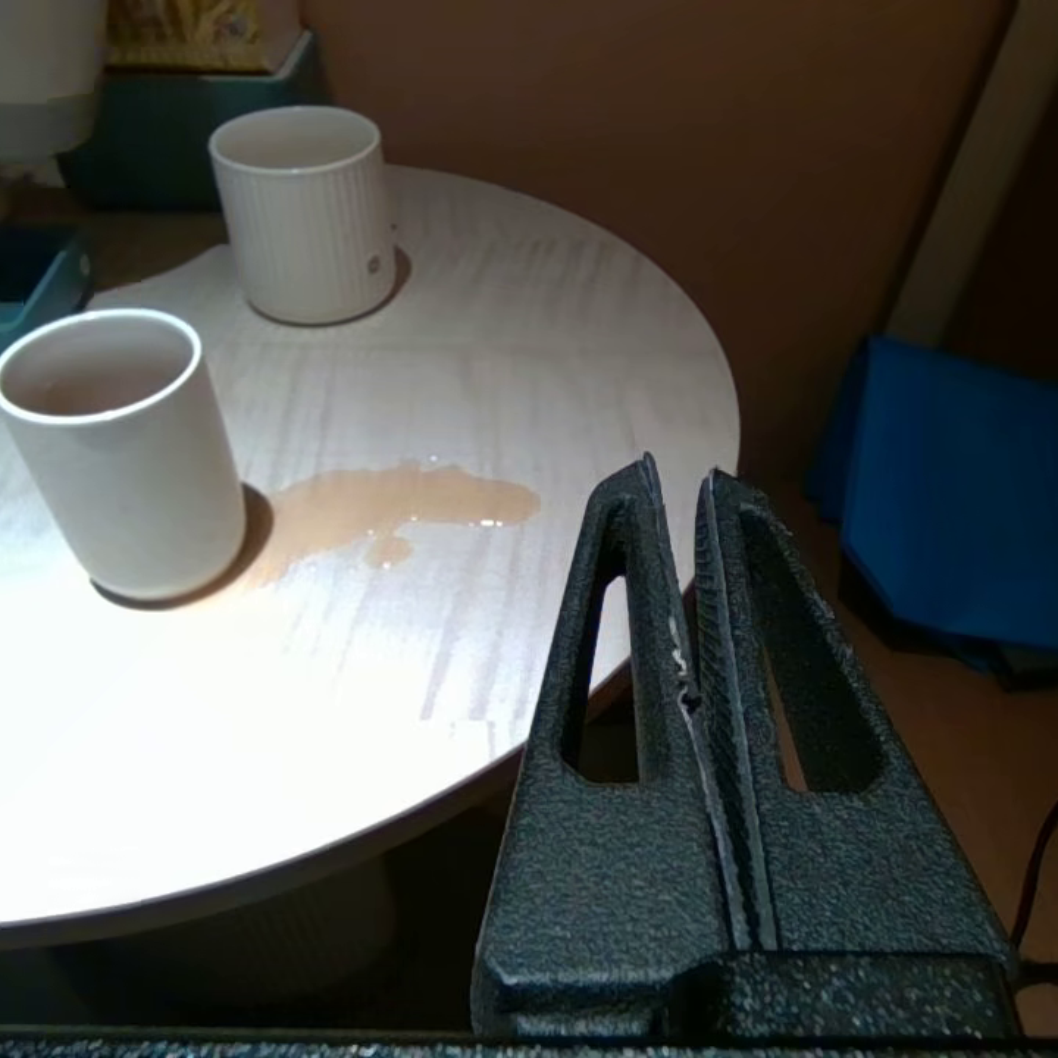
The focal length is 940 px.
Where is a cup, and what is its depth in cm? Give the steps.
Location: (307, 218)
Edges: (290, 108), (318, 324)
Apparent size = √((318 - 290)² + (324 - 108)²) = 218 px
Physical size ≈ 12.8 cm
Depth = focal length × physical size / apparent size = 940 × 12.8 / 218 = 55.2 cm
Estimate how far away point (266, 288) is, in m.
0.536
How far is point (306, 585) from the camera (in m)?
0.400
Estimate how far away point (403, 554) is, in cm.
41.6
